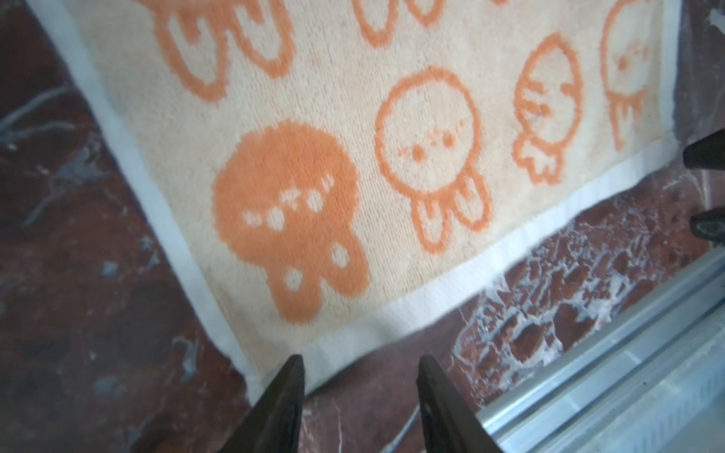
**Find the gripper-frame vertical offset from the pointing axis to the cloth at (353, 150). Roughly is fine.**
up 7 centimetres

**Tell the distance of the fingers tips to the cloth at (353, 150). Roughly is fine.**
8 centimetres

